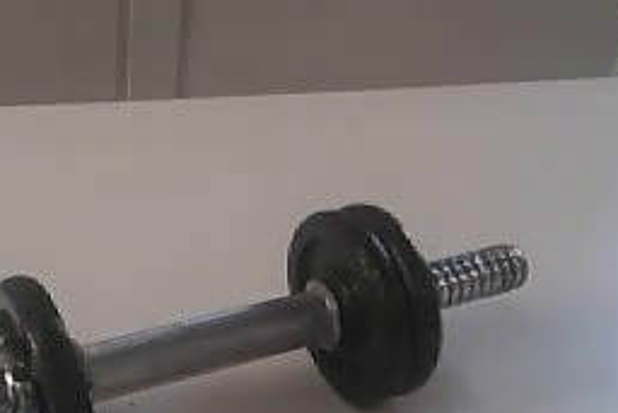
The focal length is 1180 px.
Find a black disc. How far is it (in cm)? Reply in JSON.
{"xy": [358, 252], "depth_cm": 52.9}
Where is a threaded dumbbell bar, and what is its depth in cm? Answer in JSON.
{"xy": [363, 307], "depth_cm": 52.7}
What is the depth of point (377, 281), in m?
0.52
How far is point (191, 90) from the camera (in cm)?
126.5
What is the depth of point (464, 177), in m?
0.80
